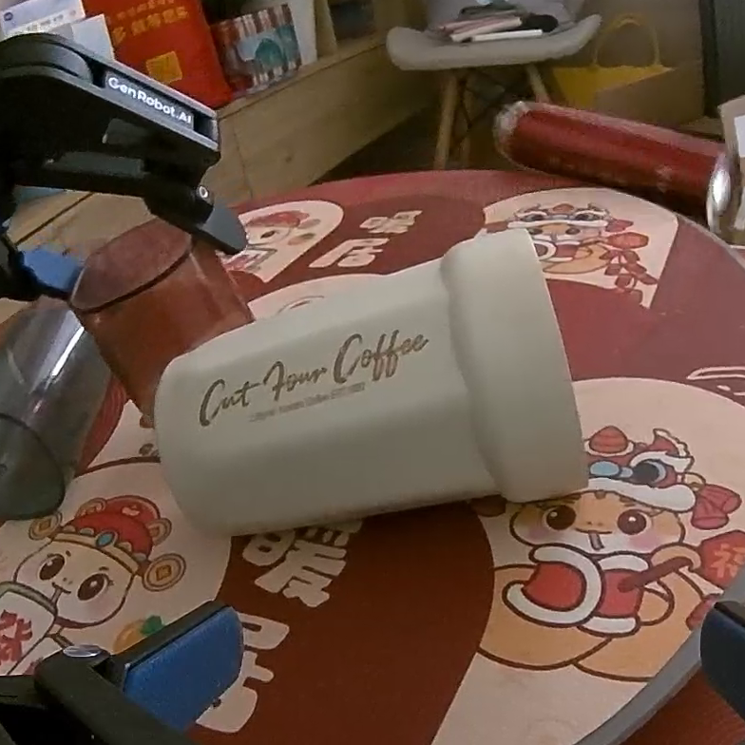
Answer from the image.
**Is the white paper cup located at [422, 387] less broad than 5 centimetres?**
no

**Imagine sliding the white paper cup located at [422, 387] to where the brown translucent cup located at [153, 292] is: how far left/right, up/down and forward/back does it go, by the camera's axes? Roughly is fine.**
left 10 centimetres; up 4 centimetres; forward 4 centimetres

